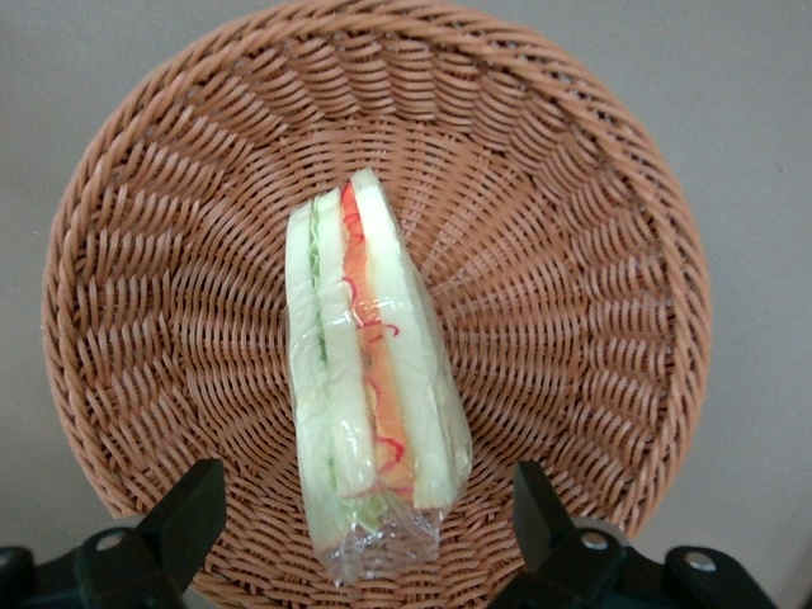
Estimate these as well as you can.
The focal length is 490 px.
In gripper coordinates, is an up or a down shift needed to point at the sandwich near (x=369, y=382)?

Up

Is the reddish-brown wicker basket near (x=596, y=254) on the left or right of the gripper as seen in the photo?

Right

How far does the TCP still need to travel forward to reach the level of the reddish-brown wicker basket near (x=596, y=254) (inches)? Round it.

3 inches

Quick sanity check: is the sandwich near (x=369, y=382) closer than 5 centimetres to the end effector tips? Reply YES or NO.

YES

